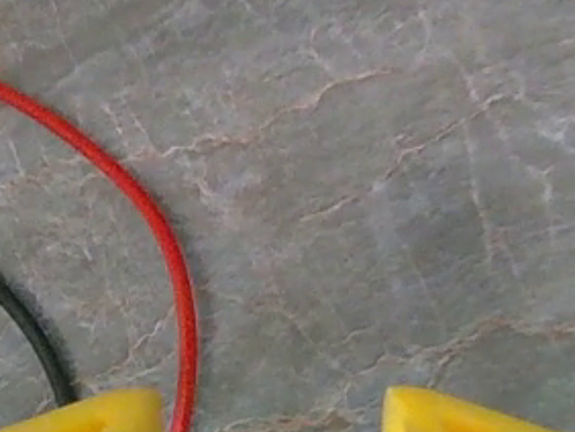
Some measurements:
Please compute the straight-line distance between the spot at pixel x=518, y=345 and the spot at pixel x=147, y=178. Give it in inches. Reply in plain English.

Straight line: 3.0 inches.

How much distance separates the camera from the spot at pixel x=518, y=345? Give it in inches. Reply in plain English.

It's about 5.7 inches away.

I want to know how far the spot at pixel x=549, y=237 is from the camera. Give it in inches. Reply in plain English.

Estimated at 5.7 inches.

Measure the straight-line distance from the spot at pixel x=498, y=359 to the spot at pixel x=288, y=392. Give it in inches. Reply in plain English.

About 1.5 inches, straight-line.

